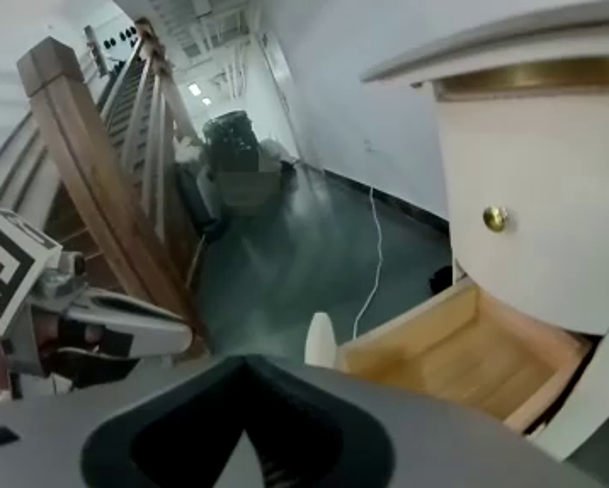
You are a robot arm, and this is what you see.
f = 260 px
How much distance separates the camera from the surface at (x=325, y=182)? (in feet) Return JSON.
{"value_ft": 9.0}
How much distance separates the camera from the surface at (x=165, y=228)? (in feet) Return JSON.
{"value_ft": 4.5}
How much distance separates the camera from the surface at (x=320, y=177)? (in feet) Return JSON.
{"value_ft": 9.8}
